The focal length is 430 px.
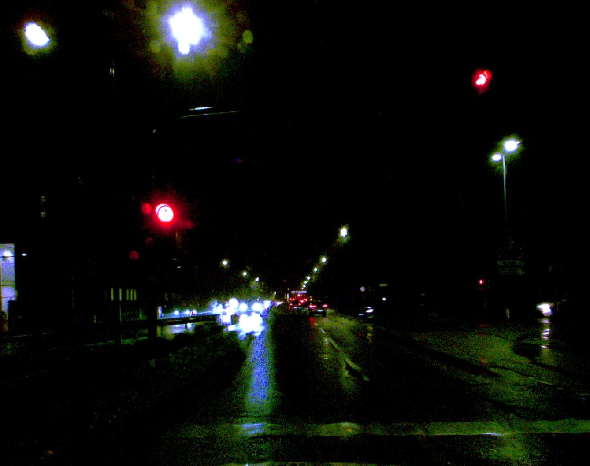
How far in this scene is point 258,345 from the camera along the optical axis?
559 inches

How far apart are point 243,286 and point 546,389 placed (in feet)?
119

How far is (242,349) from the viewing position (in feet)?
43.8

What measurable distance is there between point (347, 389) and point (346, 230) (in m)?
47.3

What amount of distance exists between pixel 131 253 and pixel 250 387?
60.6 meters

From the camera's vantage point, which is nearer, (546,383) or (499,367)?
(546,383)

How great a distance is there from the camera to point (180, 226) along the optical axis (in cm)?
887

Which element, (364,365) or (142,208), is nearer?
(142,208)

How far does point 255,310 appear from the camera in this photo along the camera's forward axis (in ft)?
137

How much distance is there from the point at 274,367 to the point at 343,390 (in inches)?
117

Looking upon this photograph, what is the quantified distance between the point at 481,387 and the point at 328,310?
33.9m

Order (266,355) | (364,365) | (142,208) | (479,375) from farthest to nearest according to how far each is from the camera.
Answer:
(266,355)
(364,365)
(142,208)
(479,375)

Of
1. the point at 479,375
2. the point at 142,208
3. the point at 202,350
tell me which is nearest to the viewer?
the point at 479,375

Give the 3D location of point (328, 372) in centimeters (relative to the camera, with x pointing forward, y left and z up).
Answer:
(886, -71, -295)

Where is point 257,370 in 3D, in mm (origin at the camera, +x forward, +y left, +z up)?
(9178, 850, -2998)

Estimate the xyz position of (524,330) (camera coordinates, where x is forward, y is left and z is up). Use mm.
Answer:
(17998, -9812, -4102)

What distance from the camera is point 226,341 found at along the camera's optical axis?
543 inches

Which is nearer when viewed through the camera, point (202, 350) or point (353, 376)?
point (353, 376)

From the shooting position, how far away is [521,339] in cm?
1493

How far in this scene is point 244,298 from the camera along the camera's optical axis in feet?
137

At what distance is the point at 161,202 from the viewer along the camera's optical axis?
354 inches

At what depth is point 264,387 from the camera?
734 centimetres

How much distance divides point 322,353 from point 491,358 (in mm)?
4463
